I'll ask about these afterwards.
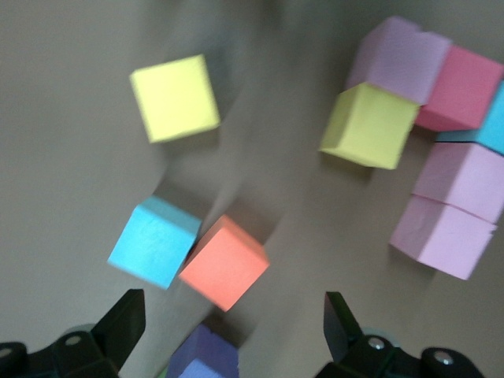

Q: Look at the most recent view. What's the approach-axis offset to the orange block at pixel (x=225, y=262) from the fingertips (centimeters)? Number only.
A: 12.4
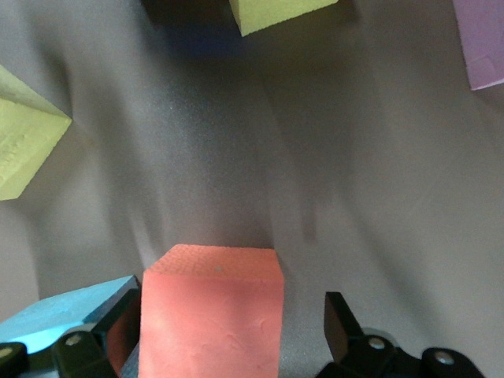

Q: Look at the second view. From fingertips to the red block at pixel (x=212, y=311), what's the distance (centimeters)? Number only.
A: 4.0
